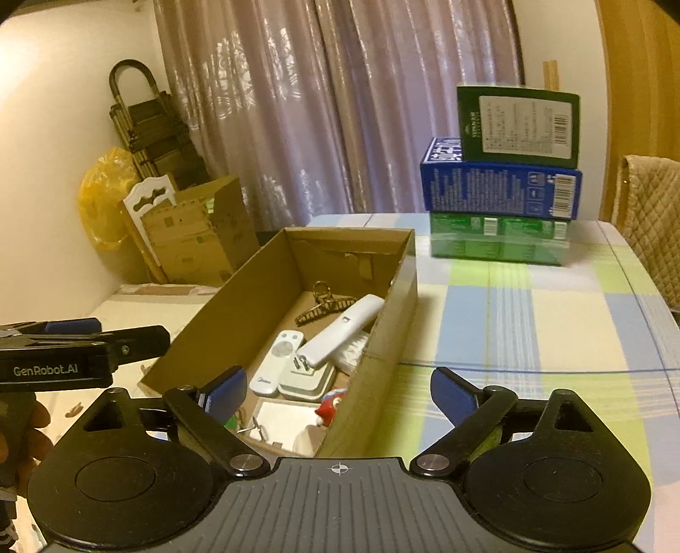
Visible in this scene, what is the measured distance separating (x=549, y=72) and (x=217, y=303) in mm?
1142

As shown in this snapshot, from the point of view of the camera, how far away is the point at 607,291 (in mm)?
414

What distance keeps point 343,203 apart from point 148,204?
1025mm

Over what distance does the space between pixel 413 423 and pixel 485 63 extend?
1486 millimetres

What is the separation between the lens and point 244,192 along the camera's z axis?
5.967 feet

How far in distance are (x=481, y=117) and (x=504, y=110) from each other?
4.0cm

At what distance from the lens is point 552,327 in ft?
1.297

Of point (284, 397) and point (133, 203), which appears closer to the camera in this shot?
point (284, 397)

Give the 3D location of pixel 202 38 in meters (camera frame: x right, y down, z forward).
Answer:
(-0.767, -1.443, 1.231)

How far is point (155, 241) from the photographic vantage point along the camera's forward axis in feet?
4.029

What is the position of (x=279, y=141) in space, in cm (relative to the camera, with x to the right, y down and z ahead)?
(-32.2, -82.9, 156.5)

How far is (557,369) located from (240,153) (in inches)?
71.79

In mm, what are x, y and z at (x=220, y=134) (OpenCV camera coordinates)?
(-701, -942, 1617)

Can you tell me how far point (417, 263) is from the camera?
1.930ft

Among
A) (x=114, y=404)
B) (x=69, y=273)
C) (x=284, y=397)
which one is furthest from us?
(x=69, y=273)

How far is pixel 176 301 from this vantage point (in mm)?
1187

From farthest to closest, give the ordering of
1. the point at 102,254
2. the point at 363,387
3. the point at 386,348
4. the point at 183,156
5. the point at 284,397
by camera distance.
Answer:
the point at 183,156, the point at 102,254, the point at 284,397, the point at 386,348, the point at 363,387

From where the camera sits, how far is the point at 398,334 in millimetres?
385

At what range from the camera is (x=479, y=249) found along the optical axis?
54.0cm

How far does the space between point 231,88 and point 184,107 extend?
0.417 m

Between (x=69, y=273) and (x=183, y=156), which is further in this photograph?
(x=183, y=156)

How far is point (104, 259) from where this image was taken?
1.332 m

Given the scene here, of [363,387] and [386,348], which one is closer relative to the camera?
[363,387]
